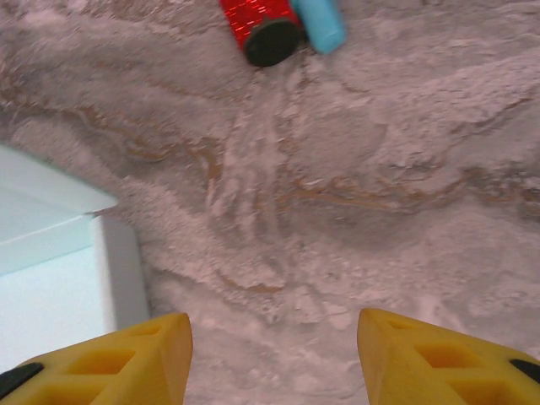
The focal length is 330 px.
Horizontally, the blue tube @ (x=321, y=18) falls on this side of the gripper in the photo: right
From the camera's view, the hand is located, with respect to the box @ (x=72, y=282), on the right.
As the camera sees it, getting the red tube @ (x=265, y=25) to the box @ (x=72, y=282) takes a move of 12.2 centimeters left, 15.0 centimeters down and 2.1 centimeters forward.
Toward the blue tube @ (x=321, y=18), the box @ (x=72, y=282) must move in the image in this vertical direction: up.
